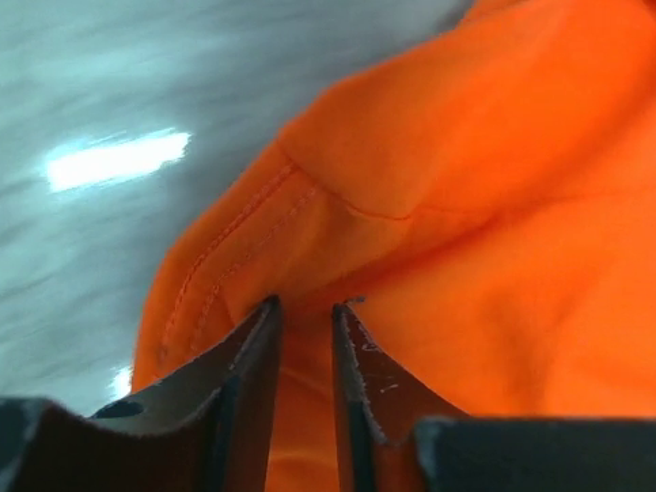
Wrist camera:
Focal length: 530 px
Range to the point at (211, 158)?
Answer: The point at (211, 158) sits about 5.5 in away.
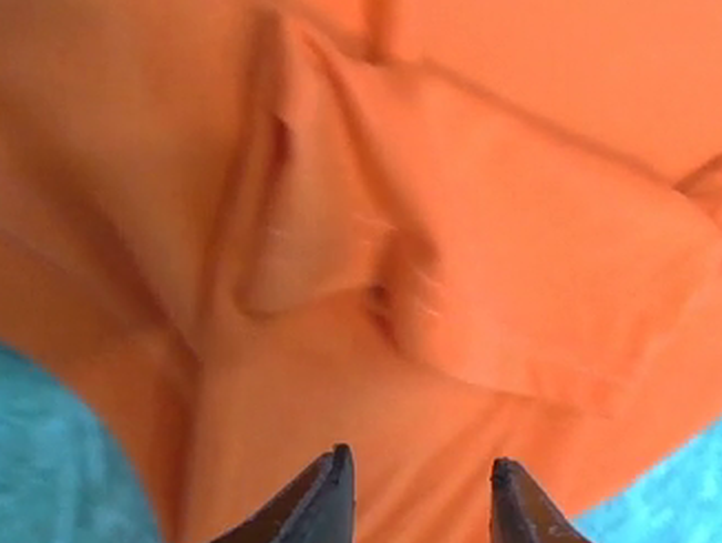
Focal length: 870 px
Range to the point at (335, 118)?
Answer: The point at (335, 118) sits about 6.8 in away.
